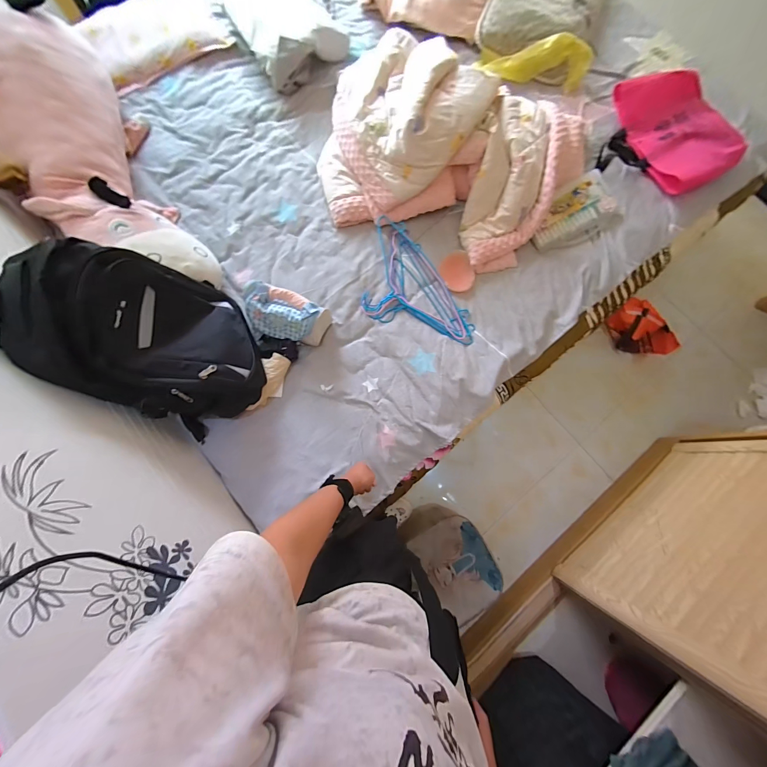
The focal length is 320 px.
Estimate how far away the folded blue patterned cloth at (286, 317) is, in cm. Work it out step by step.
Edge pixels: (241, 295), (331, 322)
Actual size ≈ 24.5 cm
Size in pixels = √((331 - 241)² + (322 - 295)²) = 94 px
Distance = focal length × actual size / size in pixels = 320 × 24.5 / 94 = 83.4 cm
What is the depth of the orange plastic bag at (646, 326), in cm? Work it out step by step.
Edge pixels: (628, 300), (666, 355)
Actual size ≈ 27.9 cm
Size in pixels = √((666 - 628)² + (355 - 300)²) = 67 px
Distance = focal length × actual size / size in pixels = 320 × 27.9 / 67 = 133.3 cm
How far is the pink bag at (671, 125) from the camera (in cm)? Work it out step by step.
Edge pixels: (642, 75), (710, 182)
Actual size ≈ 38.3 cm
Size in pixels = √((710 - 642)² + (182 - 75)²) = 127 px
Distance = focal length × actual size / size in pixels = 320 × 38.3 / 127 = 96.5 cm
